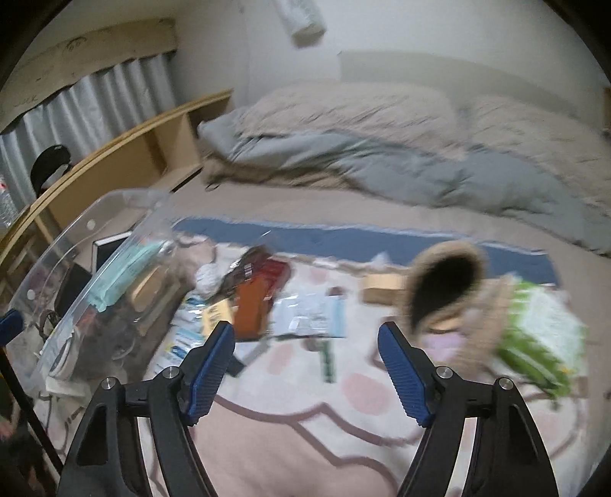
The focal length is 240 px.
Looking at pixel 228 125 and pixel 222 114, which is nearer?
pixel 228 125

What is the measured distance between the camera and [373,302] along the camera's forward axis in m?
0.337

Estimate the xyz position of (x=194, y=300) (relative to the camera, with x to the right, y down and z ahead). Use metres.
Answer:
(-0.209, 0.068, 0.395)

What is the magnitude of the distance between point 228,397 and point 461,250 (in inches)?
13.49

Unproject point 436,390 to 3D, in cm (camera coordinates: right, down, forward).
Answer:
(4.5, 4.4, 6.4)

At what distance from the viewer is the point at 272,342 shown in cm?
32.3

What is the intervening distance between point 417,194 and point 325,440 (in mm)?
545

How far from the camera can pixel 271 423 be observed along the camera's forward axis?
0.773 feet

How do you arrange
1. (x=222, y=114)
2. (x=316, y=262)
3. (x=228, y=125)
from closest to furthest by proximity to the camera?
(x=316, y=262), (x=228, y=125), (x=222, y=114)

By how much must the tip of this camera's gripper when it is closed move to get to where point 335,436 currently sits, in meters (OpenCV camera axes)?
(0.031, 0.160, 0.086)

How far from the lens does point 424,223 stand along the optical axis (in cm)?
47.0

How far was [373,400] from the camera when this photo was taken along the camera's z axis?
0.240m

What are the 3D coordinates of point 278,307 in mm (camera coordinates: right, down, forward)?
(-42, 66, 342)

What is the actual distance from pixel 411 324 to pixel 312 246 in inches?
9.29

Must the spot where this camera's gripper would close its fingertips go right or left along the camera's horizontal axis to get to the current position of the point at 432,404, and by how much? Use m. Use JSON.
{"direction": "right", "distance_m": 0.039}

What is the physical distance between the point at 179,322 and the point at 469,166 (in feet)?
2.389

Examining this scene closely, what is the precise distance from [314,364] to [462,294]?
0.218 m

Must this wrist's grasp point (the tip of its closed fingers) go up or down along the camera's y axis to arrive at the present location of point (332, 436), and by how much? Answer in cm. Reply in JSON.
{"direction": "down", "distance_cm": 16.1}

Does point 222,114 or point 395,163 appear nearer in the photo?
point 395,163

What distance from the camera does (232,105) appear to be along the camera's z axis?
1.025m

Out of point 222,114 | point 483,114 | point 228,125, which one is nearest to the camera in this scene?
point 483,114

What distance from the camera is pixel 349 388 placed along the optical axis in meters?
0.257

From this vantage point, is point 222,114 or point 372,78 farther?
point 222,114

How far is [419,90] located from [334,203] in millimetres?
480

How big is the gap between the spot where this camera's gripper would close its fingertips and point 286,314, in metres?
0.209

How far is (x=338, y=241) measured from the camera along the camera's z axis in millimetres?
446

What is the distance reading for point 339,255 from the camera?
414 millimetres
